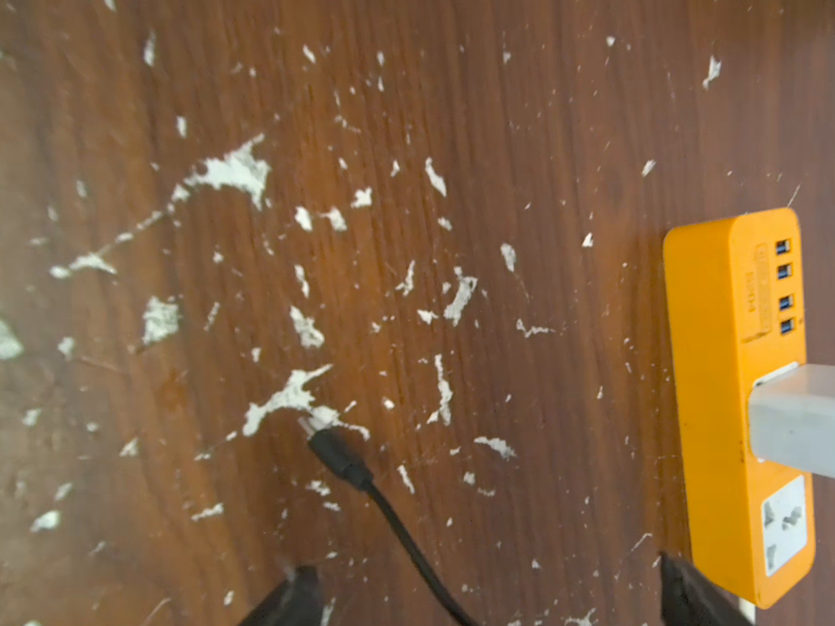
To bring the jaws onto the power strip @ (733, 261) vertically in the wrist view, the gripper should travel 40 millimetres up.
The distance from the camera to the power strip @ (733, 261) is 168 millimetres.
With respect to the fingers, the power strip @ (733, 261) is located on the right.
